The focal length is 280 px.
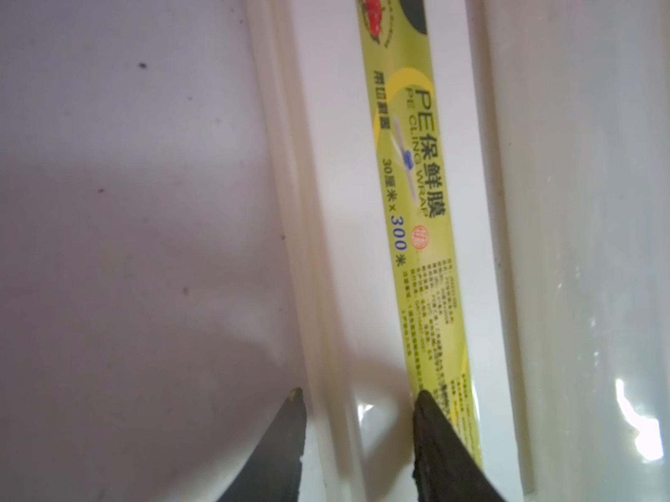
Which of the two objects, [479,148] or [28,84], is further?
[479,148]

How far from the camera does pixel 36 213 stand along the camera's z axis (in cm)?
8.0

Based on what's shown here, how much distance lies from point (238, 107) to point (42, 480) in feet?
0.37

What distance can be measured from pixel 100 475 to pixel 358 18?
0.481ft

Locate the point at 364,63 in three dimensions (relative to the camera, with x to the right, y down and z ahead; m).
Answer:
(0.009, -0.054, 0.086)

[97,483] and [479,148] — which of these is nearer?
[97,483]

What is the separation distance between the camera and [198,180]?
95mm

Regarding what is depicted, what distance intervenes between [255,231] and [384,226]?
46mm

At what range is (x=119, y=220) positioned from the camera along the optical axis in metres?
0.09

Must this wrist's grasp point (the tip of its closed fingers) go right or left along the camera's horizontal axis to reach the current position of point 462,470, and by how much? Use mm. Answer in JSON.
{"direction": "right", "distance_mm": 21}

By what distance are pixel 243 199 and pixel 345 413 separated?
2.94 inches

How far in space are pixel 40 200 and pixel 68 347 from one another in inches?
1.50

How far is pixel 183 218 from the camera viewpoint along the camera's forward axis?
94 mm

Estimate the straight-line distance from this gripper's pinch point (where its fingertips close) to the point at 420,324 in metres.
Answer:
0.03

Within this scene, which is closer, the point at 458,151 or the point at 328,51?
the point at 328,51

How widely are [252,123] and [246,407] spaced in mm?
94

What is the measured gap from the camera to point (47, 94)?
0.08 meters

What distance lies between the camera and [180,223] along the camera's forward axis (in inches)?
3.67

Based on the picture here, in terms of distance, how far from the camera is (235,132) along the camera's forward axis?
99 mm

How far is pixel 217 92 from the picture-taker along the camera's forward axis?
96 millimetres

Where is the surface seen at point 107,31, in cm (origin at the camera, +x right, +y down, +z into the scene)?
(-6.5, -5.9, 8.5)

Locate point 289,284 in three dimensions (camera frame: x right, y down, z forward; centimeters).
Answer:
(-1.7, 1.2, 10.8)

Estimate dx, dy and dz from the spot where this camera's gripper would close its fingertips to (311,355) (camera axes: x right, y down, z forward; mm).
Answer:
(-16, -12, 11)

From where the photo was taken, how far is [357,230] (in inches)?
3.48

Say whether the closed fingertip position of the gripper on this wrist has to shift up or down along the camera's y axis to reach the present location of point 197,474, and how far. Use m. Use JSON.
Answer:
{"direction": "down", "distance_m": 0.020}
